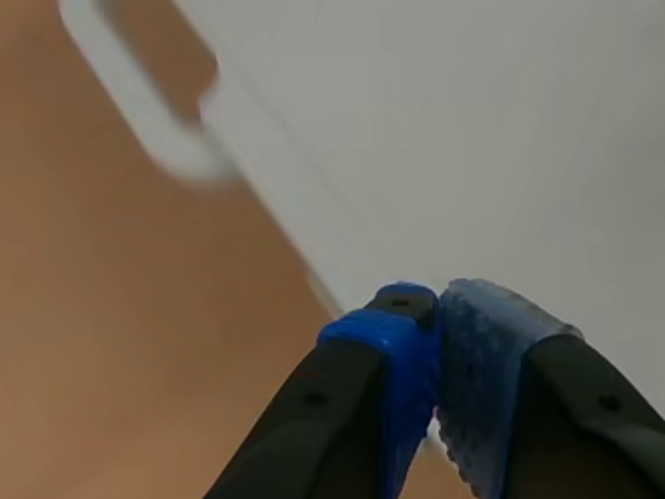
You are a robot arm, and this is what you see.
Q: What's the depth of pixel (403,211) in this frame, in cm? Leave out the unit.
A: 25.8
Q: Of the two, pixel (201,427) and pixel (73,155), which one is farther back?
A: pixel (73,155)
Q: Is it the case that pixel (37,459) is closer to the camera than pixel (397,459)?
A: No
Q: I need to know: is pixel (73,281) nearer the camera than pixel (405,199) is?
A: No
